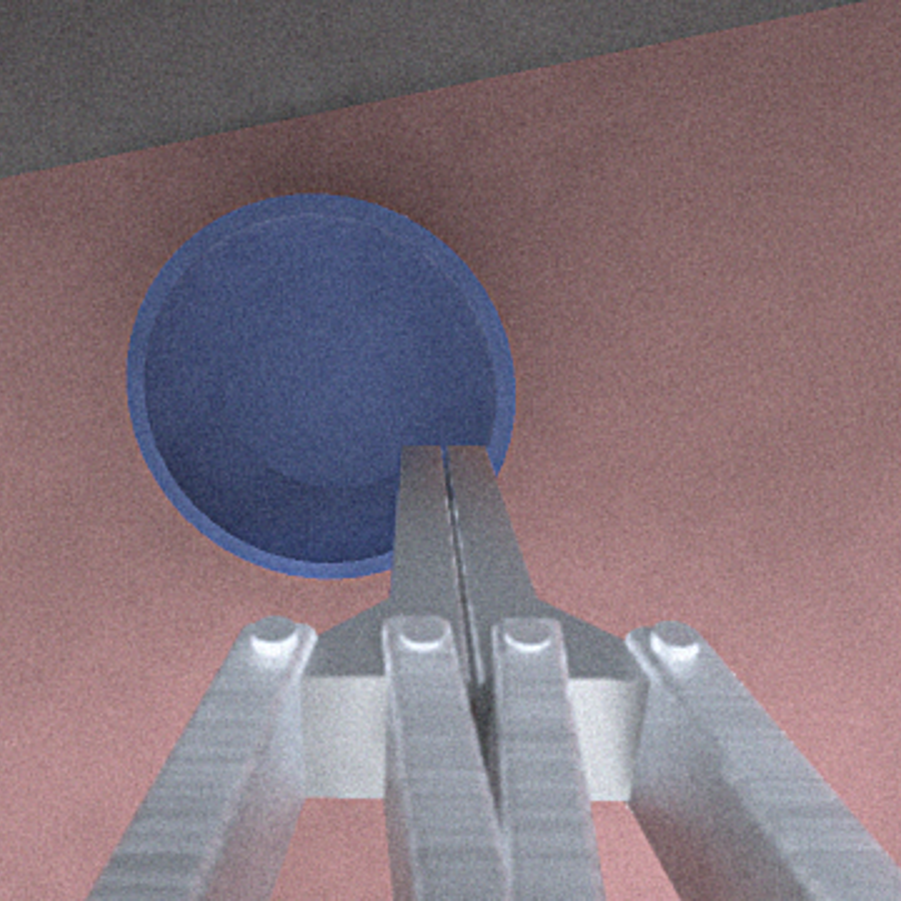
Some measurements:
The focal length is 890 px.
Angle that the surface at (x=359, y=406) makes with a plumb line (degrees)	90
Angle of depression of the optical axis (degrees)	73
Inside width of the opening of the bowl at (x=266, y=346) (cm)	7.4
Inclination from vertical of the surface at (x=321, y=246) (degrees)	43
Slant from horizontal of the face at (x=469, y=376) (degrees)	51
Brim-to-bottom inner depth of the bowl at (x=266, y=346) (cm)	2.0
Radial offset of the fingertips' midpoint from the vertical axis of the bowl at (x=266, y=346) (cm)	2.8
